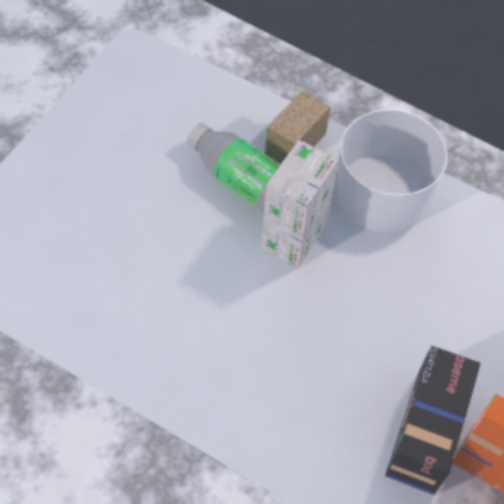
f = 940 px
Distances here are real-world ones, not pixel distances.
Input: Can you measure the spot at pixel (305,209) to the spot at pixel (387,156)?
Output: approx. 21.1 centimetres
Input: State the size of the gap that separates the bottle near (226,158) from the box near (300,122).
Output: approx. 2.1 centimetres
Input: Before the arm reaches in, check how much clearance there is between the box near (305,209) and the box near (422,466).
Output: approx. 16.7 centimetres
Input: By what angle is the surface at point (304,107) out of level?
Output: approx. 0 degrees
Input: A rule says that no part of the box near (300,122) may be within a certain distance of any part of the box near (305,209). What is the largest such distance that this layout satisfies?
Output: approx. 5.0 centimetres
